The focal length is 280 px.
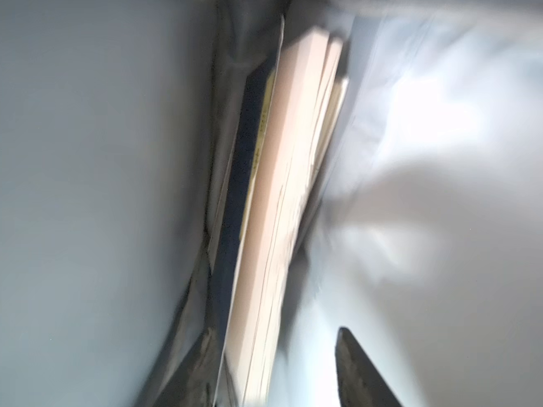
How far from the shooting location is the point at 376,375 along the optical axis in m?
0.073

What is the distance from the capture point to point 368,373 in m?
0.074

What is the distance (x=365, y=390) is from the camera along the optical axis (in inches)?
2.73

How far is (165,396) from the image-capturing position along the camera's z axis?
0.068 meters
